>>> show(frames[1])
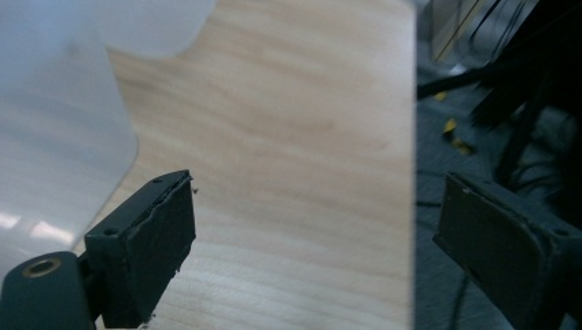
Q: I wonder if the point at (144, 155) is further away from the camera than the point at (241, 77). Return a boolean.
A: False
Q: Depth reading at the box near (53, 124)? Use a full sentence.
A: Along the camera's viewing axis, the box near (53, 124) is 20.1 cm out.
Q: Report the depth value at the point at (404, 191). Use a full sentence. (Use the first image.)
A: The estimated depth of the point at (404, 191) from the camera is 23.1 cm.
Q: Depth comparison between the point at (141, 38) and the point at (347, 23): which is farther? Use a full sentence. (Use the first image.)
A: For the point at (141, 38) versus the point at (347, 23), the deeper object is the point at (347, 23).
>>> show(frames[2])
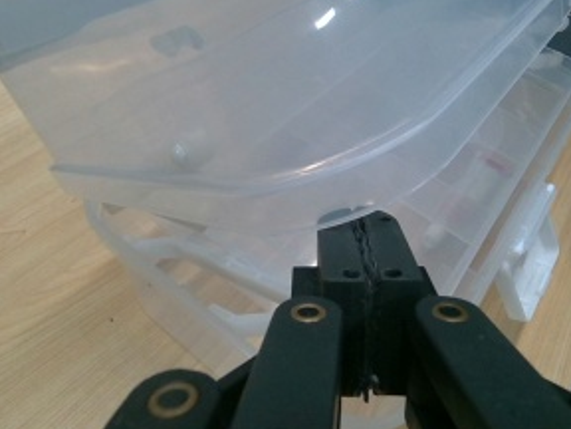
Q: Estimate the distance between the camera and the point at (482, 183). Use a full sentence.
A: As far as I can tell, the point at (482, 183) is 35.8 cm from the camera.
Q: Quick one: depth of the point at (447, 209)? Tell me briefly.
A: The camera depth at the point at (447, 209) is 34.5 cm.
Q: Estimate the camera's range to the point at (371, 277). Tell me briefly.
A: The depth of the point at (371, 277) is 8.5 cm.
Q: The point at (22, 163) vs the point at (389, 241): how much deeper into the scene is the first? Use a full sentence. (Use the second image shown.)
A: Subtracting the depth of the point at (389, 241) from that of the point at (22, 163) gives 26.9 cm.
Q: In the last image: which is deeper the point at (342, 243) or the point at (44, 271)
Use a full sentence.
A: Depth comparison of the point at (342, 243) and the point at (44, 271): the farther is the point at (44, 271).
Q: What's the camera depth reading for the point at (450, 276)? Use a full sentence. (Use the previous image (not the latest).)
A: The camera is separated from the point at (450, 276) by 96.2 cm.
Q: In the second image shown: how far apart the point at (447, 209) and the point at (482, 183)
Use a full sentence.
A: A straight line from the point at (447, 209) to the point at (482, 183) would be 4.4 cm long.
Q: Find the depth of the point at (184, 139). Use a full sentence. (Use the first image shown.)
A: The distance from the camera to the point at (184, 139) comes out to 21.4 cm.
